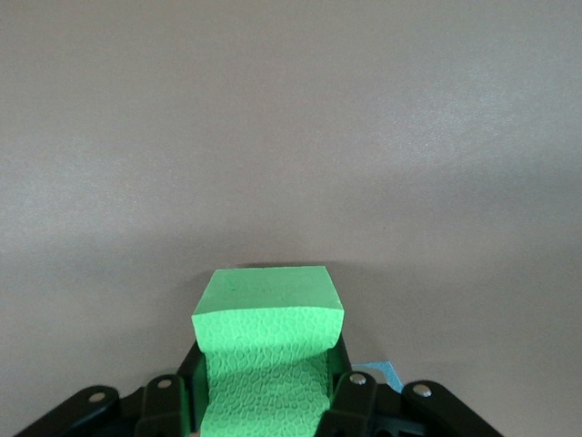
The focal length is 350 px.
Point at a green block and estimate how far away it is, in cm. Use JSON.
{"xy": [267, 323], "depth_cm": 13.2}
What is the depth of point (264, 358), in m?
0.134
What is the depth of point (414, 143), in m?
0.203
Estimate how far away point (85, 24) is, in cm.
20.1
